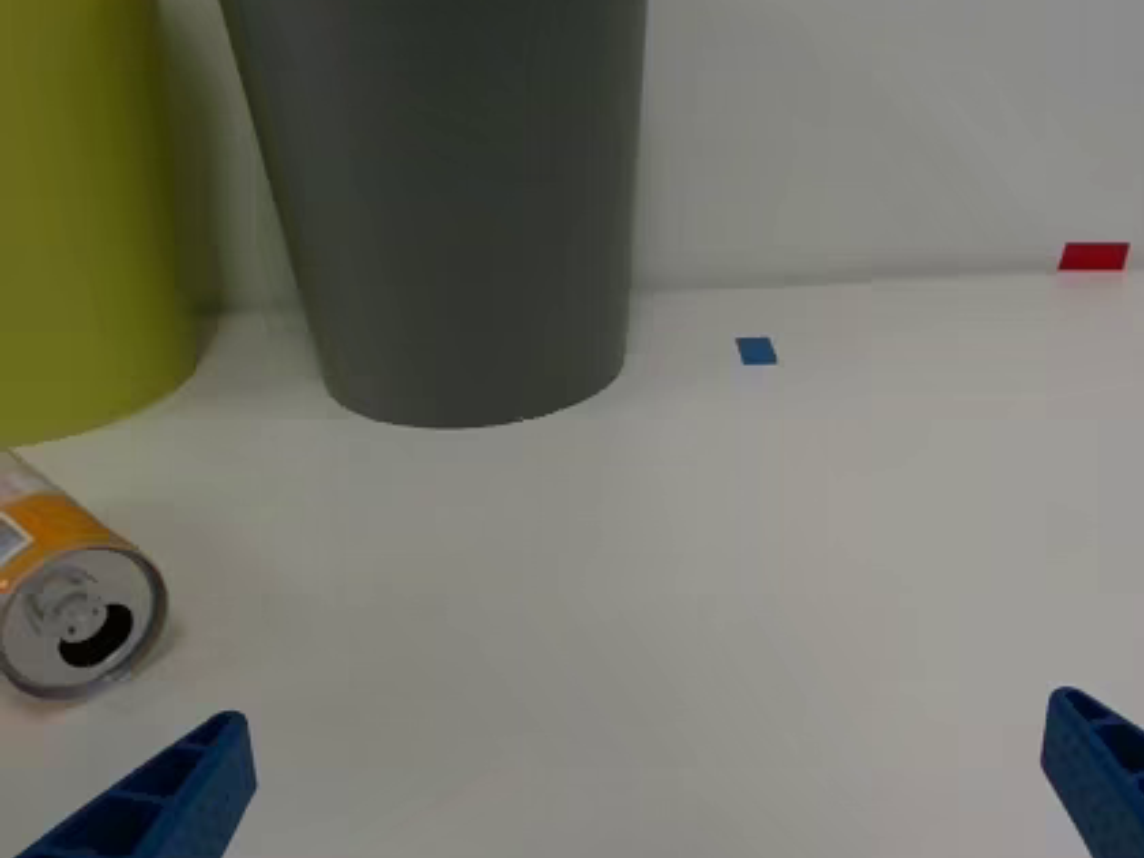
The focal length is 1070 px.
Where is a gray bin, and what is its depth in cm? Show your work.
Position in the image: (439, 162)
Edge pixels: (265, 164), (638, 152)
Size in pixels = sqrt((638 - 265)**2 + (164 - 152)**2) = 373 px
Actual size ~ 16.5 cm
Depth = focal length * actual size / size in pixels = 1070 * 16.5 / 373 = 47.3 cm
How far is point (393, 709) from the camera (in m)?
0.328
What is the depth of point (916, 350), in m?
0.575
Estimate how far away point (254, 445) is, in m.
0.489
